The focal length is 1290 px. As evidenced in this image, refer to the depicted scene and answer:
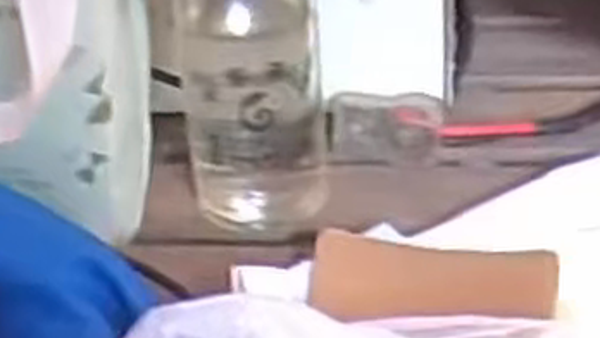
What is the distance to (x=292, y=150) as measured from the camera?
0.64 m

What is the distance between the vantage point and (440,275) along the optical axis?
595mm

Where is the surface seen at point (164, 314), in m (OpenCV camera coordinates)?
(-0.051, 0.055, 0.485)

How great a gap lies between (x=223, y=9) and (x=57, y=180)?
0.12m

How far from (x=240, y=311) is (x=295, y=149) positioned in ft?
0.50

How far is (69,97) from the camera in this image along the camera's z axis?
574 mm

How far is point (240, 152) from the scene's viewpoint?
628 millimetres

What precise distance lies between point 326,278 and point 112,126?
0.402 feet

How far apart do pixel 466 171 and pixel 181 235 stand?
15.3cm

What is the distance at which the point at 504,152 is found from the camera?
69.2 centimetres

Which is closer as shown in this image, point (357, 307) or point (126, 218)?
point (357, 307)

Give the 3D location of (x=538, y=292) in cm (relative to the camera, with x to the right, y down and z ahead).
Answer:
(10.6, 5.5, 58.0)

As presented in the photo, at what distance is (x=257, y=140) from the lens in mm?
623

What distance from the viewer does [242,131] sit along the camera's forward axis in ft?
2.02

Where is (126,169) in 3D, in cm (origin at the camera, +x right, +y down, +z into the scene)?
(-8.6, 0.0, 63.4)

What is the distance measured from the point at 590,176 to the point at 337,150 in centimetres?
13.0

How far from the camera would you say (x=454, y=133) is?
0.69m

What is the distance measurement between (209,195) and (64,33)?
205 mm

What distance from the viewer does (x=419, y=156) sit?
681 mm
